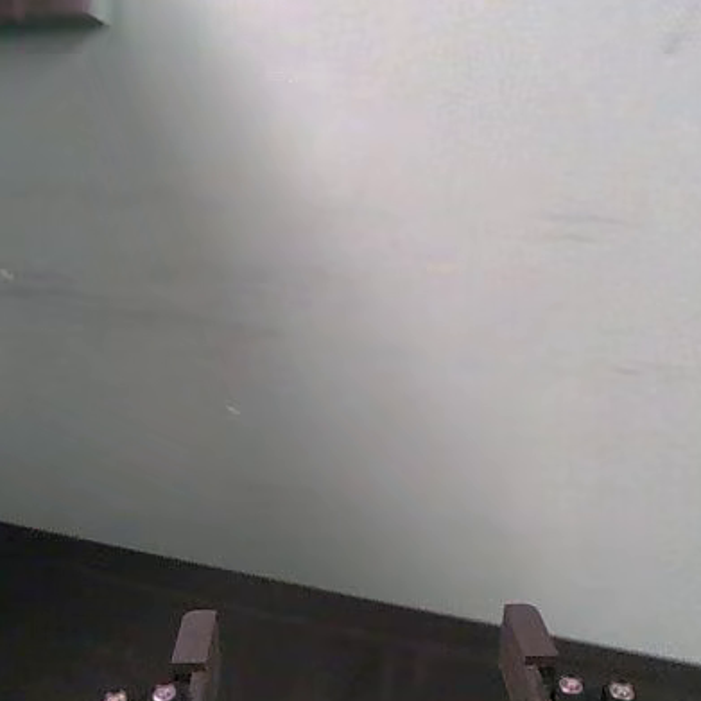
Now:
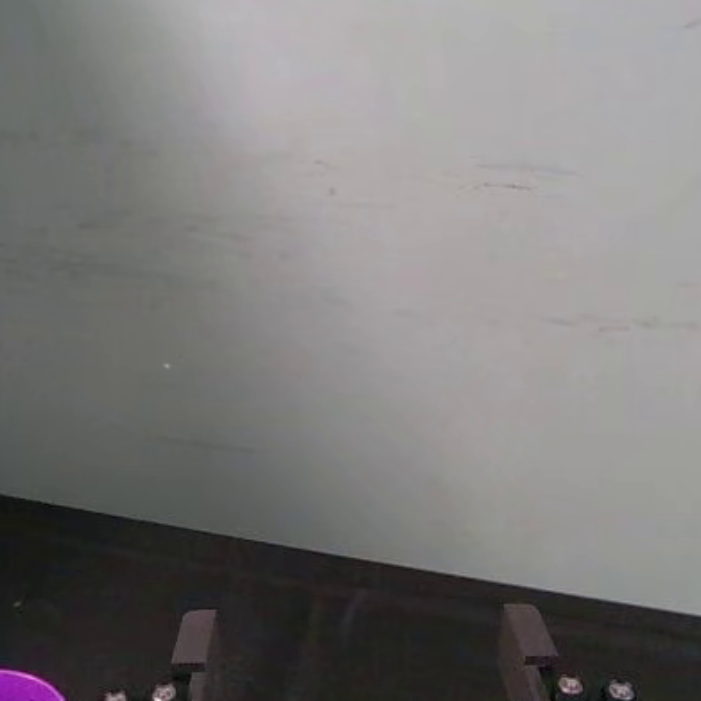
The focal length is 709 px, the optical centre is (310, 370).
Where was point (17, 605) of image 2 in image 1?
[93, 647]
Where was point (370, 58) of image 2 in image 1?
[431, 115]
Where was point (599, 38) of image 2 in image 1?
[660, 92]
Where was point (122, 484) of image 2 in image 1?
[187, 525]
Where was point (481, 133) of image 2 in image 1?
[541, 186]
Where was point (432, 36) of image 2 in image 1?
[492, 94]
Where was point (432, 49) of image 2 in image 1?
[492, 106]
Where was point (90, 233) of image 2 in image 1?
[161, 284]
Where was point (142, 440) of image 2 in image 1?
[207, 482]
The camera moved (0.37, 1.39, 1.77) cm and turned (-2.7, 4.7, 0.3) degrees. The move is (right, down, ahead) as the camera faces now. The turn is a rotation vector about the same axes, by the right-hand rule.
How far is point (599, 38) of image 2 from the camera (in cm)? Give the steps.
Match in image 1: (660, 92)
Lens distortion: small
Without the rotation = (660, 92) rotated by (2.7, -4.7, -0.3) degrees = (595, 62)
Shift in y = 62 - 38 = 24 px
Pixels from centre = 62 - 370 = -308 px
Depth = (focal length * move down - pixels from centre * move ahead) / shift = (709 * 1.39 - (-308) * 1.77) / 24 = (985.51 - (-545.16)) / 24 = 1530.67 / 24 = 63.8 cm
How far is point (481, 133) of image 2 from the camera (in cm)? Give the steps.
Match in image 1: (541, 186)
Lens distortion: small
Without the rotation = (541, 186) rotated by (2.7, -4.7, -0.3) degrees = (480, 153)
Shift in y = 153 - 133 = 20 px
Pixels from centre = 153 - 370 = -217 px
Depth = (focal length * move down - pixels from centre * move ahead) / shift = (709 * 1.39 - (-217) * 1.77) / 20 = (985.51 - (-384.09)) / 20 = 1369.6 / 20 = 68.5 cm
